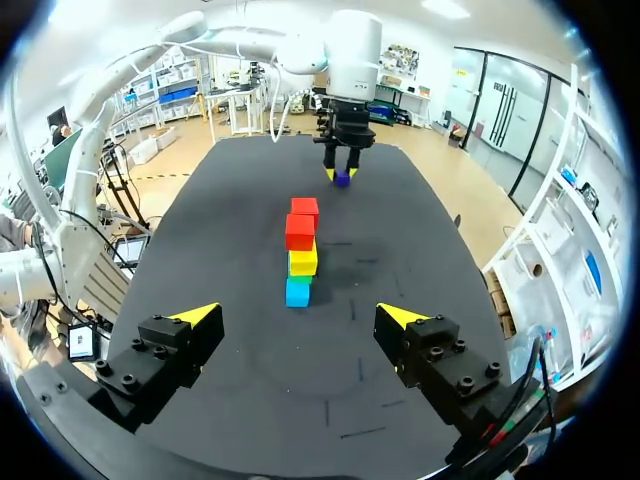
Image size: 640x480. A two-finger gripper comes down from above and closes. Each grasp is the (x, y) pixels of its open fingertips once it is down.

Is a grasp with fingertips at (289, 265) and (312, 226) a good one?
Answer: No

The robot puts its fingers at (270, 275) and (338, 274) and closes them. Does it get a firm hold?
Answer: No

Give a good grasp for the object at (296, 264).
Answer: [[278, 236], [325, 238]]

